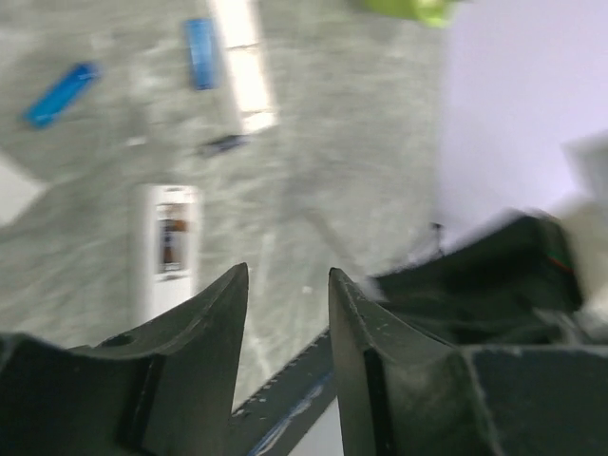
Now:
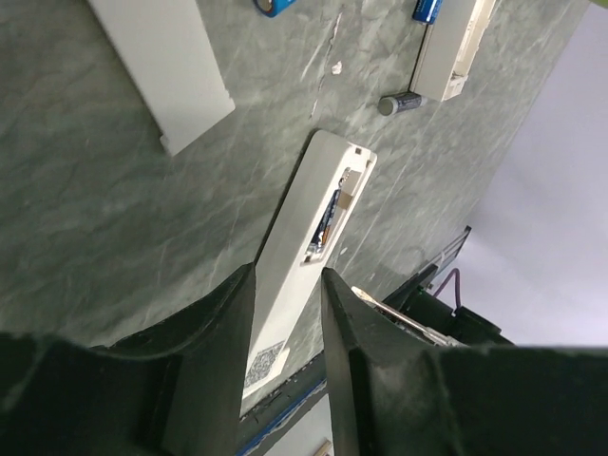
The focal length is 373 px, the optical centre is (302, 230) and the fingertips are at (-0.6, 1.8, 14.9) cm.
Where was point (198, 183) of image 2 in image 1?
[38, 242]
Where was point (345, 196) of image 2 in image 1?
[182, 222]
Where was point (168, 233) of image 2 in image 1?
[28, 280]
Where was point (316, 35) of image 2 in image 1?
[99, 128]
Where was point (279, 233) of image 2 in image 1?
[134, 262]
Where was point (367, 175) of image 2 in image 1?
[195, 203]
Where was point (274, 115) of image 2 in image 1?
[87, 185]
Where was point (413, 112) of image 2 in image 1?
[249, 147]
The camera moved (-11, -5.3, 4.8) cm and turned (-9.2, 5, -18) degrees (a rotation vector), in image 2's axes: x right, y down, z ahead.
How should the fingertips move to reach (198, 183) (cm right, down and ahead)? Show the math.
Same point in image 1: (38, 242)
Lens distortion: small
With the camera's turn undone = (38, 242) rotated by (9.2, -5, 18) degrees = (-2, 85)
Disparity in x = -2 - 198 = -200 px
Pixels from centre = -2 - 302 = -304 px
Depth = (focal length * move right - pixels from centre * move ahead) / disparity = (373 * (-11) - (-304) * 4.8) / (-200) = (-4103 - (-1459.2)) / (-200) = -2643.8 / (-200) = 13.2 cm
Right of the camera = (x - centre x) * depth / focal length = (198 - 302) * 13.2 / 373 = -3.7 cm
Down from the camera = (y - centre y) * depth / focal length = (183 - 230) * 13.2 / 373 = -1.7 cm
From the fingertips = (right, down, depth) - fingertips = (-3.7, -1.7, 13.2) - (-0.6, 1.8, 14.9) = (-3.1, -3.5, -1.7) cm
Between the fingers? no
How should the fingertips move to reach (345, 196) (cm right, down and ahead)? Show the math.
Same point in image 1: (182, 222)
Lens distortion: small
With the camera's turn undone = (182, 222) rotated by (9.2, -5, 18) degrees = (160, 117)
Disparity in x = 160 - 345 = -185 px
Pixels from centre = 160 - 302 = -142 px
Depth = (focal length * move right - pixels from centre * move ahead) / disparity = (373 * (-11) - (-142) * 4.8) / (-185) = (-4103 - (-681.6)) / (-185) = -3421.4 / (-185) = 18.5 cm
Right of the camera = (x - centre x) * depth / focal length = (345 - 302) * 18.5 / 373 = 2.1 cm
Down from the camera = (y - centre y) * depth / focal length = (196 - 230) * 18.5 / 373 = -1.7 cm
From the fingertips = (right, down, depth) - fingertips = (2.1, -1.7, 18.5) - (-0.6, 1.8, 14.9) = (2.7, -3.5, 3.6) cm
Between the fingers? no
